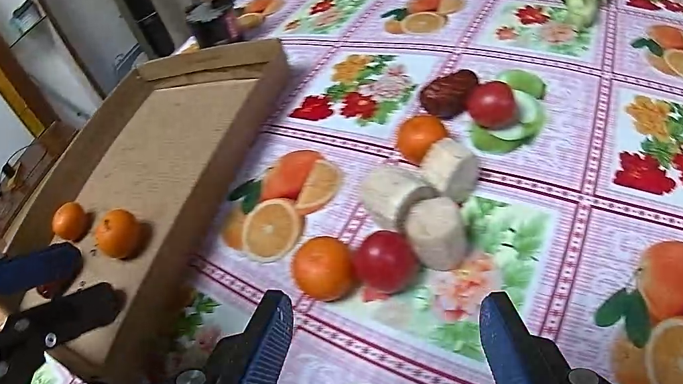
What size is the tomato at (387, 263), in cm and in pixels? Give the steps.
True size ≈ 3.0 cm
Edge pixels: (364, 240), (408, 284)
Size in pixels = √((408 - 364)² + (284 - 240)²) = 62 px
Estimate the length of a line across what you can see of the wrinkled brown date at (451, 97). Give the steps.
True size ≈ 2.7 cm
Edge pixels: (444, 76), (457, 114)
Size in pixels = √((457 - 444)² + (114 - 76)²) = 40 px
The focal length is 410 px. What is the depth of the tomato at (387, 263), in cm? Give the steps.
Depth = focal length · true size / size in pixels = 410 · 3.0 / 62 = 19.8 cm
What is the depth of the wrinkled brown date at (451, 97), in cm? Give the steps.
Depth = focal length · true size / size in pixels = 410 · 2.7 / 40 = 27.7 cm
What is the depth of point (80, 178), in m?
0.335
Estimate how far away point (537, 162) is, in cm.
23.9
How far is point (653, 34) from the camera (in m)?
0.294
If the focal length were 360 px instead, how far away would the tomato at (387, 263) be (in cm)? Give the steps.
Depth = focal length · true size / size in pixels = 360 · 3.0 / 62 = 17.4 cm
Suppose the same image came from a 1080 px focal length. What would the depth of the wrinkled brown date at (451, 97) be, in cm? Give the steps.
Depth = focal length · true size / size in pixels = 1080 · 2.7 / 40 = 72.9 cm
